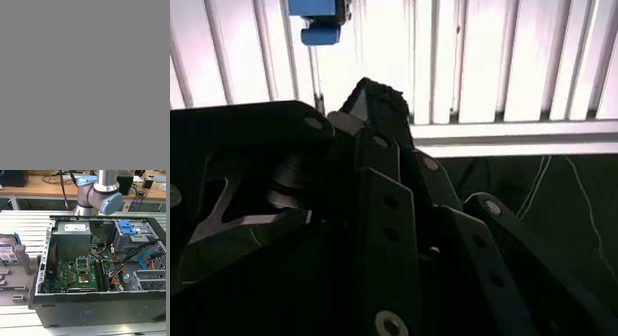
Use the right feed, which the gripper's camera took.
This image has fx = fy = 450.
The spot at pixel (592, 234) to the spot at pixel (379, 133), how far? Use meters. 1.702m
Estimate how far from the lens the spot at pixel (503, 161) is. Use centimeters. 146.1cm
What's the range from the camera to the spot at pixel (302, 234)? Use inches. 3.3in
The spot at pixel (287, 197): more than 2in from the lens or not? Yes
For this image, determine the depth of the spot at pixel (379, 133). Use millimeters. 126mm
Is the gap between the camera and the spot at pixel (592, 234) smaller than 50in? No
